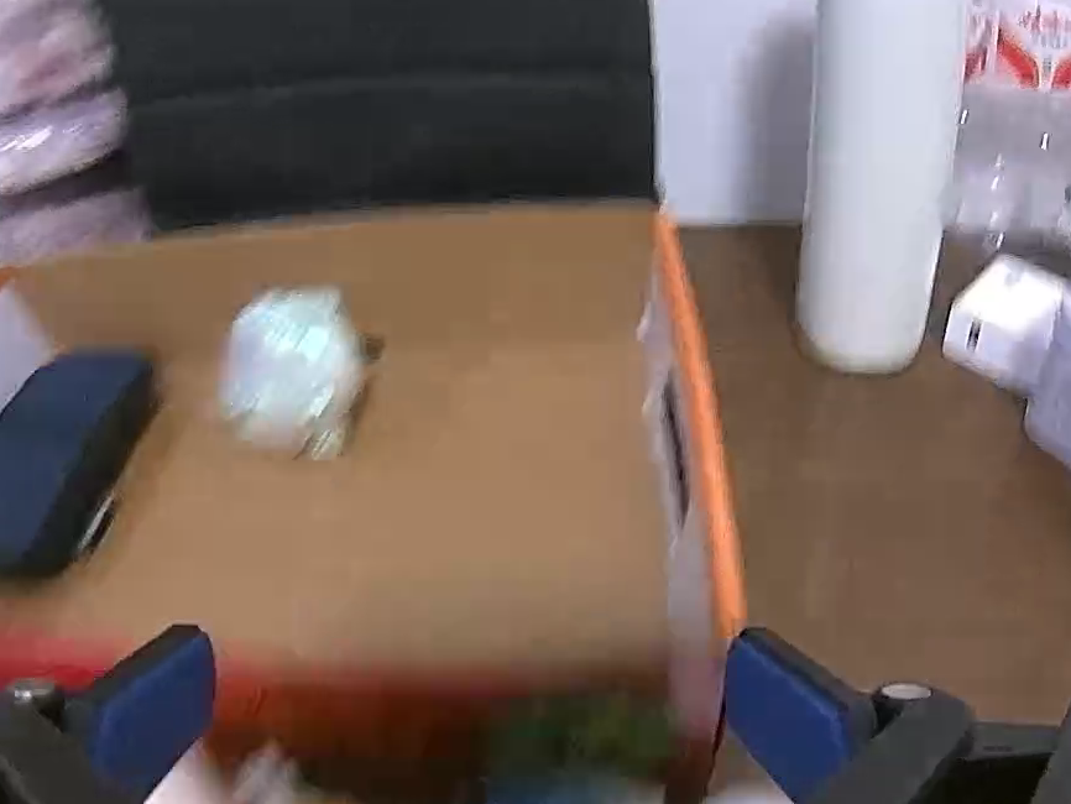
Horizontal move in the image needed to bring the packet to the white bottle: right.
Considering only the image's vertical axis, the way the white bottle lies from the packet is up.
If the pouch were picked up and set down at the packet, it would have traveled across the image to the right.
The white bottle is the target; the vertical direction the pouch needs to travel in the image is up.
